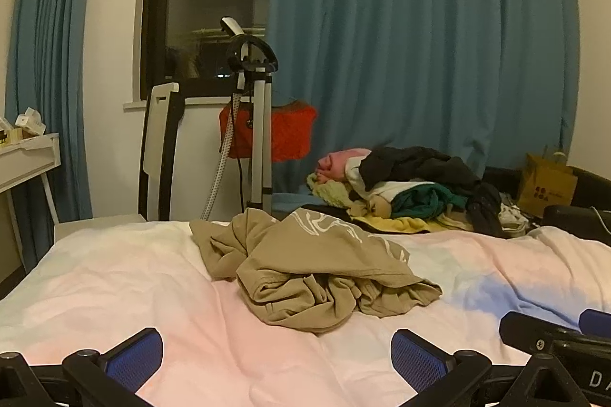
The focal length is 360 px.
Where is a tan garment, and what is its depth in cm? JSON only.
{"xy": [304, 270], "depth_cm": 41.4}
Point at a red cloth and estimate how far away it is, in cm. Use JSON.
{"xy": [291, 120], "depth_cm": 116.0}
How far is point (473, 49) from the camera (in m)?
1.29
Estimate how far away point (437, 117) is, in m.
1.46
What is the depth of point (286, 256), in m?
0.43
